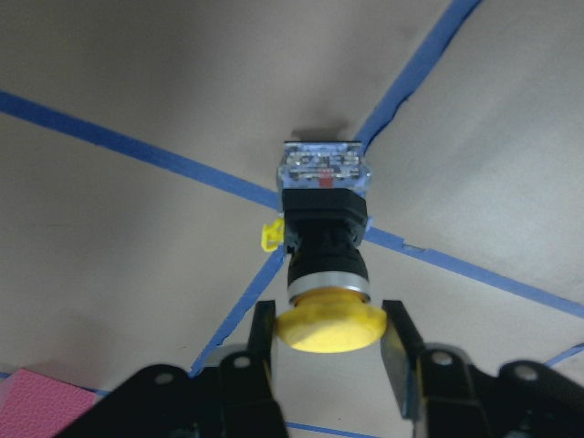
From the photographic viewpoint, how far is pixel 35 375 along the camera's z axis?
0.307 m

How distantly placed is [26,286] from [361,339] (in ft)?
0.672

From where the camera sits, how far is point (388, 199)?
0.687ft

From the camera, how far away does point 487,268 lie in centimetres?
24.9

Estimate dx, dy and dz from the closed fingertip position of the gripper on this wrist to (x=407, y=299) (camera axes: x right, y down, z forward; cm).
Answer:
(5.6, 1.3, 10.7)

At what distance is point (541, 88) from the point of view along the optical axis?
0.172m

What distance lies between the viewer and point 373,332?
0.138 m

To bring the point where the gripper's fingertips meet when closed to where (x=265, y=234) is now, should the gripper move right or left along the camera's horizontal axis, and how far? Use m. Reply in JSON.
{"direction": "left", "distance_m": 0.026}

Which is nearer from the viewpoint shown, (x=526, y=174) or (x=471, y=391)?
(x=471, y=391)

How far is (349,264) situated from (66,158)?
13.3 centimetres

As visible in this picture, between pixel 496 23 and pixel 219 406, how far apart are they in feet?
0.509

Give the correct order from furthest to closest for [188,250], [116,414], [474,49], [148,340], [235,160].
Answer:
[148,340] > [188,250] > [235,160] > [474,49] > [116,414]

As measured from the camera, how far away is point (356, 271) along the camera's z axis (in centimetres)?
14.4

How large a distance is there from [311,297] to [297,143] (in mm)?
71

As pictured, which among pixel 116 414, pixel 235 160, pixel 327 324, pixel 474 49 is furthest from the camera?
pixel 235 160

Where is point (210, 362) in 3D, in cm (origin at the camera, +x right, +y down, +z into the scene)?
(-2.4, 4.0, 11.6)

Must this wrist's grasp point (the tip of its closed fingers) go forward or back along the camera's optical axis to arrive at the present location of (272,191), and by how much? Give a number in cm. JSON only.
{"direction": "forward", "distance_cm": 4.4}

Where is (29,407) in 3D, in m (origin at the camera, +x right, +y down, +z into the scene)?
(-0.186, 0.131, 0.293)

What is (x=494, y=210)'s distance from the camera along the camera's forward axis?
0.712 feet

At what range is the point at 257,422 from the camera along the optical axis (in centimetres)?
8.0

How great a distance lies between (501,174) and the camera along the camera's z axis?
0.202 metres

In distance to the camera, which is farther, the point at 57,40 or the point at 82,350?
the point at 82,350

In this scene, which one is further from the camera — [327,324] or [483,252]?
[483,252]

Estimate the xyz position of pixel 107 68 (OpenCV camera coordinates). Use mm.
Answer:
(-72, -56, 160)

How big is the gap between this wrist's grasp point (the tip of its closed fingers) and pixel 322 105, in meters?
0.085

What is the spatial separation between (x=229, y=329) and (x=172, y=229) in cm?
9.5

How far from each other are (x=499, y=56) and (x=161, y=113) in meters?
0.134
